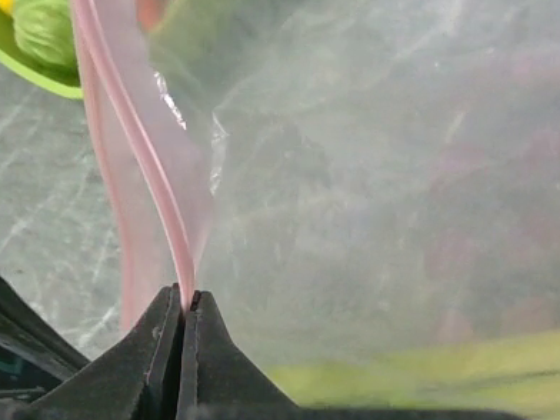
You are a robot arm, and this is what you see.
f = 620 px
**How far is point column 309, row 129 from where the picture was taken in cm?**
44.5

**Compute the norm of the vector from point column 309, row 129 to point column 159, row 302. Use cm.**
32.6

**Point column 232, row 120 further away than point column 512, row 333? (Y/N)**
Y

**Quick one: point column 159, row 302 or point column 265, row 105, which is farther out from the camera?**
point column 265, row 105

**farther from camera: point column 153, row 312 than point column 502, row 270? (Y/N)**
N

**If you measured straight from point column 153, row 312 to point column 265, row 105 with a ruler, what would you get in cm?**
35.3

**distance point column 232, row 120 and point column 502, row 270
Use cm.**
21.4

